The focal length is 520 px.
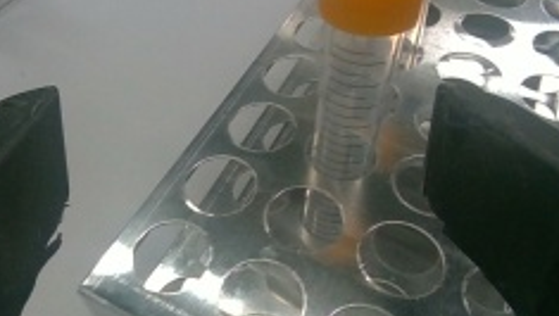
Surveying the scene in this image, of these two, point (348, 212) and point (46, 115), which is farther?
point (348, 212)

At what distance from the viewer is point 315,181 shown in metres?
0.137

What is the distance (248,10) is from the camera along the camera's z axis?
0.304m

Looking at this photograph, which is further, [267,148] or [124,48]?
[124,48]

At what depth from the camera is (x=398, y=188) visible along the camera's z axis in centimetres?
13.6

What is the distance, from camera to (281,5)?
0.307m

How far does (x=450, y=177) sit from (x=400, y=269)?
1.33 inches

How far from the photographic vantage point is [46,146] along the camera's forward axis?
8.5 centimetres

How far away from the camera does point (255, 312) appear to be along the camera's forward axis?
0.115m

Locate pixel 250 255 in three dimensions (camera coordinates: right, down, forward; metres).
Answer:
(-0.007, 0.023, 0.123)

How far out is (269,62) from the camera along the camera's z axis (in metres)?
0.167

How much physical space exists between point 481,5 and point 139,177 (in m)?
0.151

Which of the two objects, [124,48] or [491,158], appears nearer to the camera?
[491,158]

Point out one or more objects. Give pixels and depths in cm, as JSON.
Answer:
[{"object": "perforated metal rack", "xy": [217, 312], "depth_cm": 11.4}]

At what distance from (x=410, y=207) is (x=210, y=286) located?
0.172 ft

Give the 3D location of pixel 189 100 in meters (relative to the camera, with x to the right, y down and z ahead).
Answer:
(-0.046, -0.029, 0.257)

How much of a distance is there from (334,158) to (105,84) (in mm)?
170

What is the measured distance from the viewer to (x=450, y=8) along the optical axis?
0.608ft
